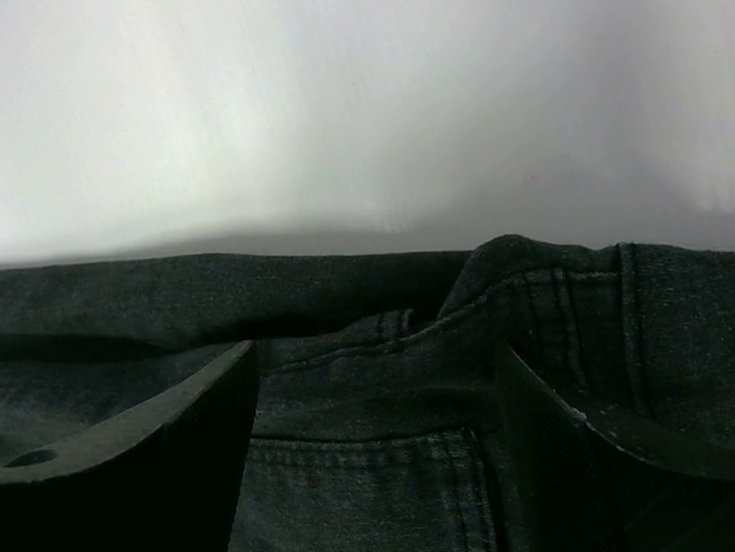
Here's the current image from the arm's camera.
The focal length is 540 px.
Query: For this image, is the camera closer to the spot at <365, 494> or not, when compared with the spot at <73, 246>?
A. Yes
B. No
Result: A. Yes
Query: i need the depth for the spot at <731, 158>
A. 1.9 centimeters
B. 3.6 centimeters
C. 13.9 centimeters
D. 7.1 centimeters
Result: C. 13.9 centimeters
Query: What distance separates the spot at <176, 158> from the camera?
A. 57.4 centimeters
B. 22.0 centimeters
C. 35.6 centimeters
D. 13.6 centimeters
Result: B. 22.0 centimeters
Query: What is the direct line distance between the spot at <568, 137> and the spot at <73, 246>?
A. 48.4 centimeters
B. 22.4 centimeters
Result: B. 22.4 centimeters
Query: Say how far the spot at <365, 494> is from the spot at <731, 158>.
A. 13.8 centimeters
B. 9.6 centimeters
C. 19.8 centimeters
Result: A. 13.8 centimeters
Query: Where along the depth axis is the spot at <43, 368>, counting from the camera?
A. 229.1 centimeters
B. 21.9 centimeters
C. 104.7 centimeters
D. 47.8 centimeters
Result: B. 21.9 centimeters
Query: From where this photo was taken, how far away is the spot at <568, 137>?
A. 15.5 centimeters
B. 9.1 centimeters
Result: A. 15.5 centimeters
